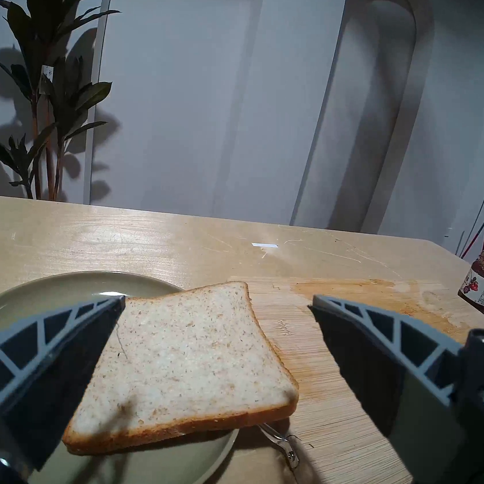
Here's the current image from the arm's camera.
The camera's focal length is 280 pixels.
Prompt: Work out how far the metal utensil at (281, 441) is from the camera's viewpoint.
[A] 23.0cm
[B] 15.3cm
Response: [B] 15.3cm

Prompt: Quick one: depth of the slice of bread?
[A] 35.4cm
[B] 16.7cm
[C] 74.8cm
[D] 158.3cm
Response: [B] 16.7cm

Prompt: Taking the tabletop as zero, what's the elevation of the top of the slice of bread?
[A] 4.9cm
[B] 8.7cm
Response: [A] 4.9cm

